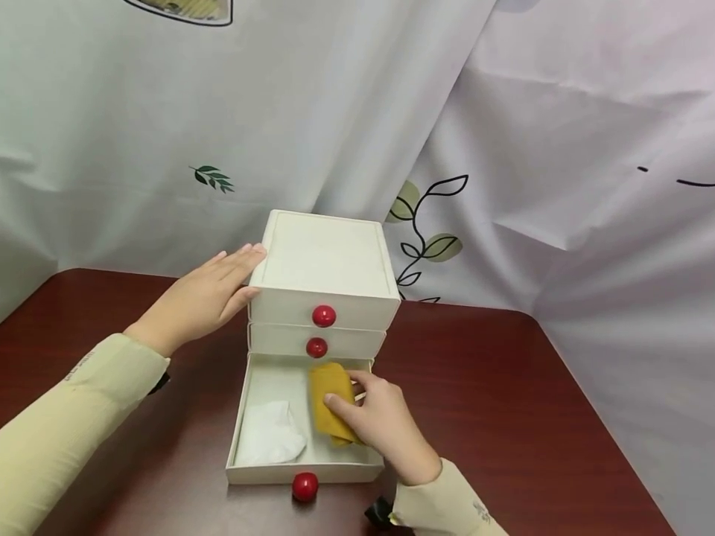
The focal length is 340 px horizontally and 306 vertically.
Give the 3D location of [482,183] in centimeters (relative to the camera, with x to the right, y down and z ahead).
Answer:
(20.9, -15.7, 57.9)

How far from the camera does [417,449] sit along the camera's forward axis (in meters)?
0.356

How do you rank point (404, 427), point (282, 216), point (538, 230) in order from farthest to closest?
point (538, 230)
point (282, 216)
point (404, 427)

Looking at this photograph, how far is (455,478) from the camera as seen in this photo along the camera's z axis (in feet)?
1.154

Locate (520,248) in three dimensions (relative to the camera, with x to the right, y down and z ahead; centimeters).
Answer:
(30.1, -4.1, 63.9)

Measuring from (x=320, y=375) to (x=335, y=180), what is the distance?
1.071ft

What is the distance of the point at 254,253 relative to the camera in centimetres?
44.3

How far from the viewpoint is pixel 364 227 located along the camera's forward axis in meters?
0.555

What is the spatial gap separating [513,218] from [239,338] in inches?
20.19

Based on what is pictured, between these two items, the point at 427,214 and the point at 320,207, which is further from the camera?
the point at 427,214

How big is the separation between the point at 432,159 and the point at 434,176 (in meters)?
0.033

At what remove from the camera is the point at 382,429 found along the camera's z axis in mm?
367

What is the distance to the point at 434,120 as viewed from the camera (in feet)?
1.627

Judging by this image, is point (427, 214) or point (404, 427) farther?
point (427, 214)

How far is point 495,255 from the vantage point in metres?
0.676

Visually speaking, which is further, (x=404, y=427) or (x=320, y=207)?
(x=320, y=207)

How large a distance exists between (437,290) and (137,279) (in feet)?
1.992

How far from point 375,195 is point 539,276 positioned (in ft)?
1.218

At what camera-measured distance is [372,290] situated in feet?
1.439

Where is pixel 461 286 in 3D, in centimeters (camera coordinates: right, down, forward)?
(22.3, 4.5, 74.5)

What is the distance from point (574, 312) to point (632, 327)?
0.097 m

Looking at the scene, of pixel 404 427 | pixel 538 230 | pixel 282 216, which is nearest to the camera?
pixel 404 427

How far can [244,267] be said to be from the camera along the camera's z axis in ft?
1.383
